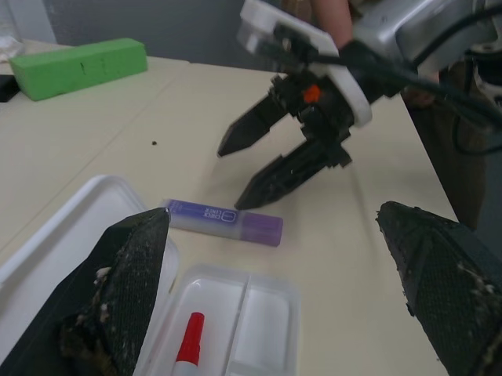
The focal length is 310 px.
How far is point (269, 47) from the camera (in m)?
0.17
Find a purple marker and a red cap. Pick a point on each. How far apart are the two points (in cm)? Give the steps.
Purple marker: pixel (246, 226), depth ≈ 25.7 cm
Red cap: pixel (189, 352), depth ≈ 18.3 cm
Gap in the image plane ≈ 7.4 cm
Depth gap = 25.7 - 18.3 = 7.4 cm
Total distance = √(gap in the image plane² + depth gap²) = √(7.4² + 7.4²) = 10.5 cm
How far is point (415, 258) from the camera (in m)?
0.08
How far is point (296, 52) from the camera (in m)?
0.17
